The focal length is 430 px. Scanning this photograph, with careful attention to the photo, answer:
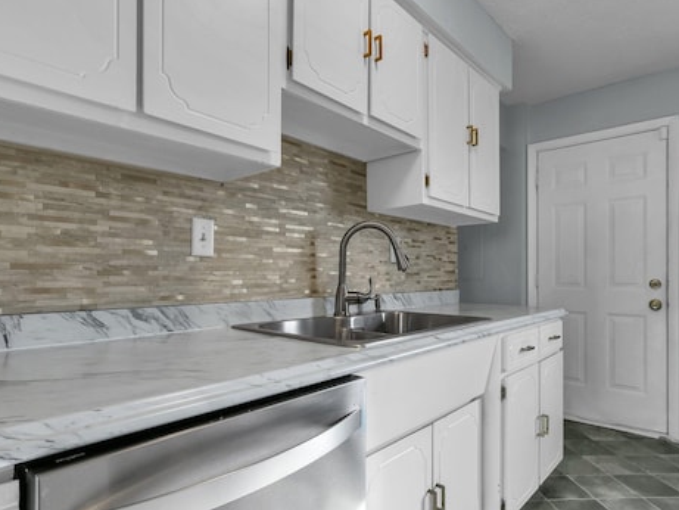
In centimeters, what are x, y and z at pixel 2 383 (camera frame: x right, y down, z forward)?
(-54, 21, 69)

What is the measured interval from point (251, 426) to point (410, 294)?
5.52ft

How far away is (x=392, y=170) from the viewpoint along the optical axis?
1953 mm

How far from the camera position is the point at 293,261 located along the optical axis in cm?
170

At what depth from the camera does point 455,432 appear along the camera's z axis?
4.64ft

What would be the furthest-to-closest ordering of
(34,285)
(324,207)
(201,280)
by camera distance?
(324,207)
(201,280)
(34,285)

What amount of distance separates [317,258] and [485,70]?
1344 mm

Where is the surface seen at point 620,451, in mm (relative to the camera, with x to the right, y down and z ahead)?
(1654, 1158, 2482)

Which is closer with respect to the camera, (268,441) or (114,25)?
(268,441)

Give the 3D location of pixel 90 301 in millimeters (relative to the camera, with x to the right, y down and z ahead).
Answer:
(-649, 123, 1134)

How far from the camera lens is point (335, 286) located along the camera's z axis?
187 centimetres

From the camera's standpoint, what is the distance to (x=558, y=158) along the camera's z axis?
10.3 feet

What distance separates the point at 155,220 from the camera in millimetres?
1292

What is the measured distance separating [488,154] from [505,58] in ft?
1.84

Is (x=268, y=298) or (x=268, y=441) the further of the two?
(x=268, y=298)

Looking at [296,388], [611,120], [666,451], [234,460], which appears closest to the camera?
[234,460]

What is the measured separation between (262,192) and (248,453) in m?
1.05

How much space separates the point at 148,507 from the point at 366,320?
1267 millimetres

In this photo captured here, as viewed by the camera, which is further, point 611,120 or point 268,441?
point 611,120

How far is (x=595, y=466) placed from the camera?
2.29 metres

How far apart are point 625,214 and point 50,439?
3.26 m

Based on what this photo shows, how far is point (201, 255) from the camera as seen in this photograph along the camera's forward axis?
4.57 ft

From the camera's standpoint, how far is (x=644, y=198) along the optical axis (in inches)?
110
